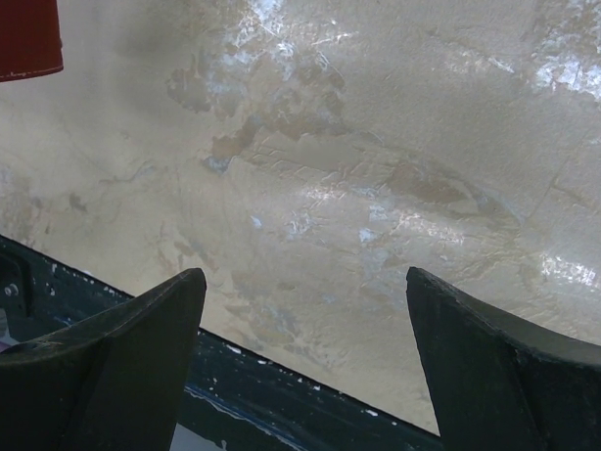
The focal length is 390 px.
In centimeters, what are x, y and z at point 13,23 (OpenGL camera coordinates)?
(-14.6, 10.2, -19.7)

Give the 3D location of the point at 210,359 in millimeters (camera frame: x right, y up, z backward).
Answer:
(-75, -112, -320)

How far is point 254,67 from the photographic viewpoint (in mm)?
231

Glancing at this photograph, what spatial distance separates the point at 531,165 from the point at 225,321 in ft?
0.769

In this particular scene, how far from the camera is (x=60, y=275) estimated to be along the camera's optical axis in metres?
0.379

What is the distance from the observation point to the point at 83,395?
0.070 m

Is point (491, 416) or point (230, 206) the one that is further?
point (230, 206)

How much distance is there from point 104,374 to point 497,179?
18.9 cm

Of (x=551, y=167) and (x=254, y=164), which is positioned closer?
(x=551, y=167)

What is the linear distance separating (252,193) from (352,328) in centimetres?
11.2

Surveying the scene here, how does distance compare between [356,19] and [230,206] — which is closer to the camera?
[356,19]

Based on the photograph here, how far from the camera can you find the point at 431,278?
0.128 m

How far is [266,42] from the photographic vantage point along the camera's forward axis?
0.224 meters

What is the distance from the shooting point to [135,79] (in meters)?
0.272

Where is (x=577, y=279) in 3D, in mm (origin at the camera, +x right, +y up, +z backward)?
(140, -27, -189)

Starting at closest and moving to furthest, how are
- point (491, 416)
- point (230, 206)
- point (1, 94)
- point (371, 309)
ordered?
1. point (491, 416)
2. point (371, 309)
3. point (230, 206)
4. point (1, 94)

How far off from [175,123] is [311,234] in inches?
4.82

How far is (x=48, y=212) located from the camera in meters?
0.362

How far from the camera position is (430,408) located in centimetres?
24.8

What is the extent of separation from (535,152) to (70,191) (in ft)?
1.151

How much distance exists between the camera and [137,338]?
9.1cm

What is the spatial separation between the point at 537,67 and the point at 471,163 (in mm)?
51

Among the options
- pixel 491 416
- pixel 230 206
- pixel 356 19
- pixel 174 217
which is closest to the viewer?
pixel 491 416
